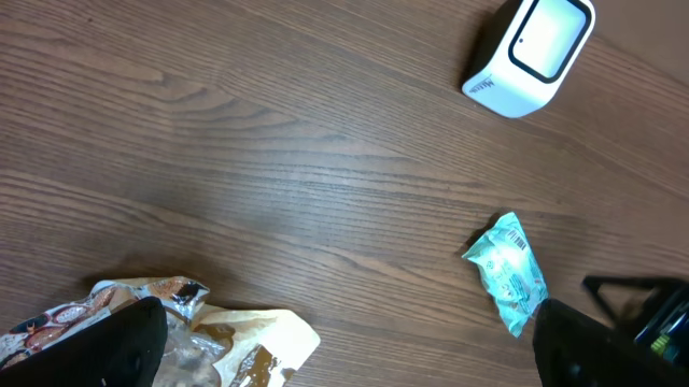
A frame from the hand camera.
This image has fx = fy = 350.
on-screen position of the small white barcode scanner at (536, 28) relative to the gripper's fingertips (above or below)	above
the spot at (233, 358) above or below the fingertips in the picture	below
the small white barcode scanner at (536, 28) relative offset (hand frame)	198 mm to the right, then 69 mm up, then 332 mm forward
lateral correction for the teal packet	178 mm to the right
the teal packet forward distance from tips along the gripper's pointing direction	261 mm
